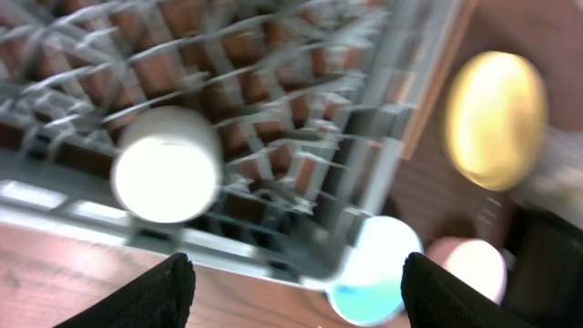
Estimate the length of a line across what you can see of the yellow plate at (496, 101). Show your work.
Real size ~ 18.3 cm
Edge pixels: (482, 186), (507, 54)
Size in the image = sqrt((507 - 482)**2 + (186 - 54)**2) = 134 px
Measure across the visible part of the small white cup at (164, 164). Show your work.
Real size ~ 5.9 cm
Edge pixels: (114, 164), (220, 164)
Size in the image = 220 - 114 = 106 px
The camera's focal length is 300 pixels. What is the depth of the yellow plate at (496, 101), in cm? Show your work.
Depth = focal length * real size / size in the image = 300 * 18.3 / 134 = 41.0 cm
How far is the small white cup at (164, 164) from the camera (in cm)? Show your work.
Depth = focal length * real size / size in the image = 300 * 5.9 / 106 = 16.7 cm
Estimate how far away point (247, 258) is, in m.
0.212
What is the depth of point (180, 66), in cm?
25.5
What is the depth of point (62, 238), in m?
0.245
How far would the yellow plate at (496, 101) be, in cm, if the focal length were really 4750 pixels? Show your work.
Depth = focal length * real size / size in the image = 4750 * 18.3 / 134 = 648.7 cm
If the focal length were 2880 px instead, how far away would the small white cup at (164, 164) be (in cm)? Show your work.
Depth = focal length * real size / size in the image = 2880 * 5.9 / 106 = 160.3 cm
